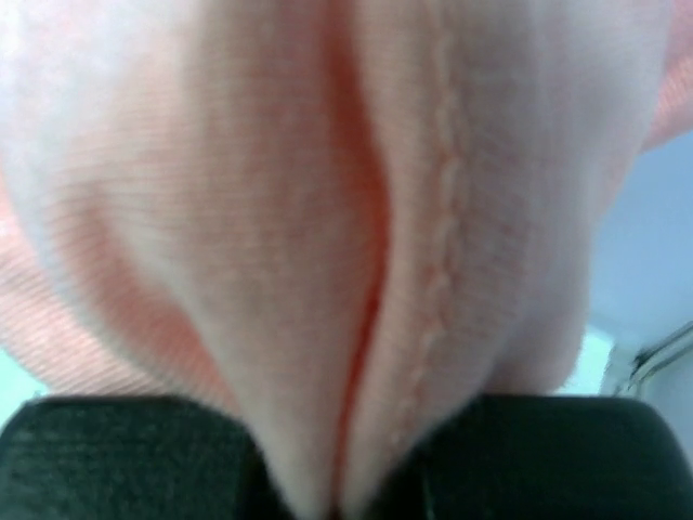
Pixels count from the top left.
foreground pick, the spot at <498, 401> vs the spot at <633, 323> = spot at <498, 401>
distance from the spot at <633, 323> to the spot at <602, 278> (cm) = 10
distance camera to the spot at <49, 464> (cm) = 3
